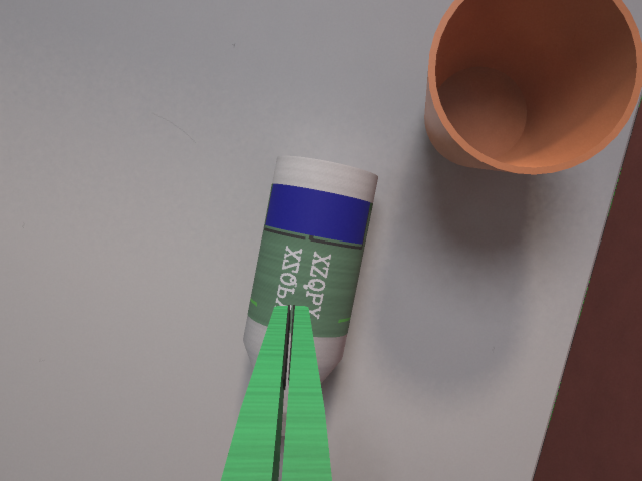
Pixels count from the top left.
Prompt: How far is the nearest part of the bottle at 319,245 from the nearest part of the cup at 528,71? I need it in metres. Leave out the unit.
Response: 0.037

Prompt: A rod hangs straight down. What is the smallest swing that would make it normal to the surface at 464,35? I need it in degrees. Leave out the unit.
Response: 81

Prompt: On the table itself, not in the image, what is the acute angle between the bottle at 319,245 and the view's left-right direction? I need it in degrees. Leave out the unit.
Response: 79

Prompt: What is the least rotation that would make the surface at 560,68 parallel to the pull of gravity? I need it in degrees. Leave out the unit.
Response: 9

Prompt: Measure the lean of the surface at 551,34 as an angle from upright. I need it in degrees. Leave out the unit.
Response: 9

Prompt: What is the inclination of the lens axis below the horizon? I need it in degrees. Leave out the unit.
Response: 87

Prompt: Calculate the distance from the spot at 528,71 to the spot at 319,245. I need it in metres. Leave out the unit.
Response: 0.156

